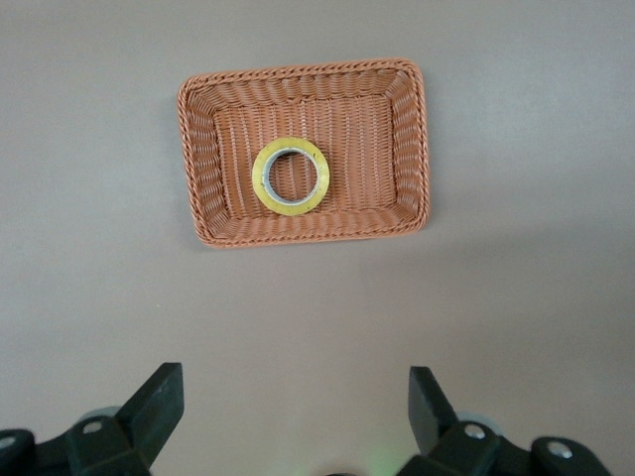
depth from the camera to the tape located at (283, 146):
549 mm
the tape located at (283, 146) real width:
111 mm
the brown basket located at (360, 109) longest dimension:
346 mm
